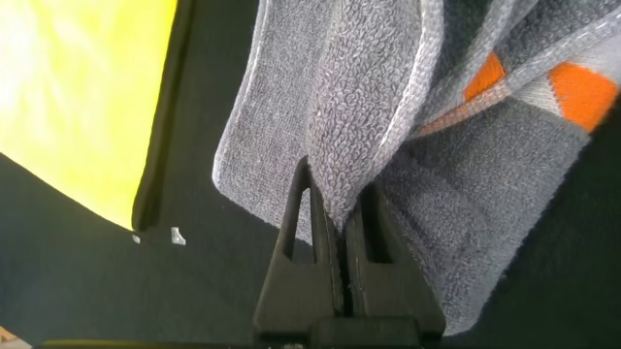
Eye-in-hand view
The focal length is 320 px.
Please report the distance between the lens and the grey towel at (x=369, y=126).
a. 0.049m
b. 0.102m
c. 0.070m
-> b
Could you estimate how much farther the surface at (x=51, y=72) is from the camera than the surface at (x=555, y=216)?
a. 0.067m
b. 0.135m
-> b
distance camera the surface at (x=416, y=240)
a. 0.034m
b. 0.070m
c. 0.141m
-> c
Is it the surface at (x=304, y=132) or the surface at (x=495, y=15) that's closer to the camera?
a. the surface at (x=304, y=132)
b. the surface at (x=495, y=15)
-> b
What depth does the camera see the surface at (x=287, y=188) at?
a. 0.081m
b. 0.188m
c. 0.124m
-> b
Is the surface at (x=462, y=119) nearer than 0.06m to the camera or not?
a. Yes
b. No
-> b
